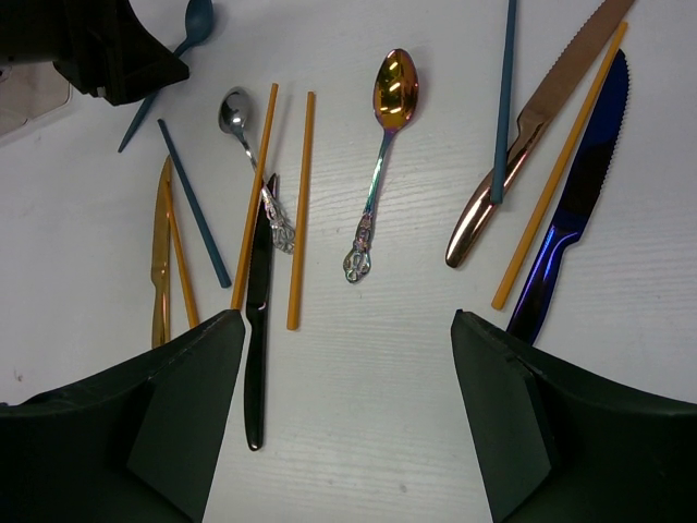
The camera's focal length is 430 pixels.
Q1. If a zoomed-in crop is centered on the copper knife at x=577, y=59 and I want it on the black knife at x=263, y=244 instead, which way do I slide the crop, left or right?
A1. Left.

Q2. Would shoving the copper knife at x=577, y=59 leftward bring it closer to the middle of the picture?
A2. Yes.

Q3. Would light from a torch held at the blue knife at x=594, y=155 have to travel left or right across the picture to reach the black knife at x=263, y=244?
A3. Left.

